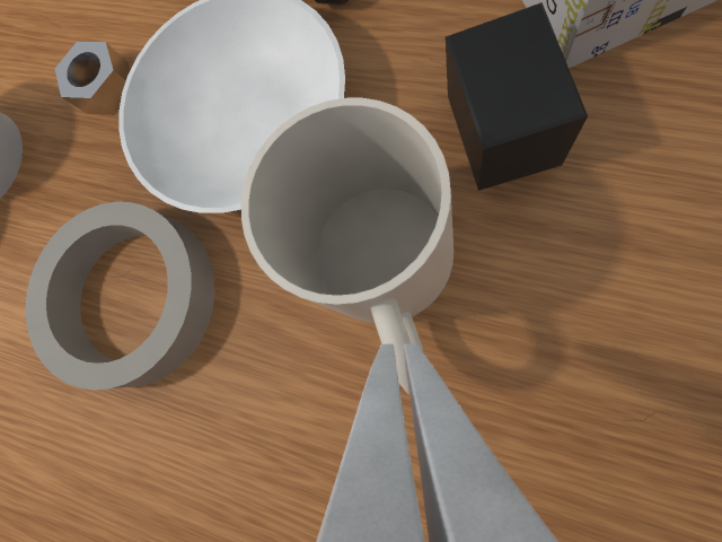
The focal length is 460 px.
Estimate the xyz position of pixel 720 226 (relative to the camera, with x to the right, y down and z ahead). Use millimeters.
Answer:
(170, -21, 215)

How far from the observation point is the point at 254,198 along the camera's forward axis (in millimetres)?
173

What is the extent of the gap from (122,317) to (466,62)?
23.4 cm

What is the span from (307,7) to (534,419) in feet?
0.801

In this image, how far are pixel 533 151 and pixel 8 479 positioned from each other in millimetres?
340

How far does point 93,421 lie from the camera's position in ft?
0.867

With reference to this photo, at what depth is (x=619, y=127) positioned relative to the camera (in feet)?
0.765

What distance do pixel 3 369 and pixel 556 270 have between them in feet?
1.076

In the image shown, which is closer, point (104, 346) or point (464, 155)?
point (464, 155)

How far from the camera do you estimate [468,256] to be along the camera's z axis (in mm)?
237

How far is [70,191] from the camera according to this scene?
11.74 inches

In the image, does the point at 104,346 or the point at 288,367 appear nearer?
the point at 288,367

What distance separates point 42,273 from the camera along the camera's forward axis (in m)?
0.261

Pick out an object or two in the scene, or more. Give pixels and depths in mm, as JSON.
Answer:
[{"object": "block", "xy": [512, 96], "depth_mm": 194}, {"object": "nut", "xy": [85, 72], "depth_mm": 303}, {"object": "mug", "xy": [353, 215], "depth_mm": 250}, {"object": "bowl", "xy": [222, 95], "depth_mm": 283}]

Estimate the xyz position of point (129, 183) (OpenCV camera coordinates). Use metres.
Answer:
(-0.146, -0.055, 0.290)

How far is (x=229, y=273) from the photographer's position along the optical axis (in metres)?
0.264

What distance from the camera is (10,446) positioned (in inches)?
10.73
